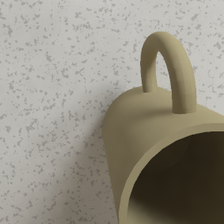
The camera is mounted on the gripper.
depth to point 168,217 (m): 0.17
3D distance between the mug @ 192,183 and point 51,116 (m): 0.11
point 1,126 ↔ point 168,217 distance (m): 0.13
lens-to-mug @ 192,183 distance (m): 0.20
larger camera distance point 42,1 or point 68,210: point 68,210
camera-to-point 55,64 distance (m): 0.21
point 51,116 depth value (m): 0.22
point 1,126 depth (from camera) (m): 0.21
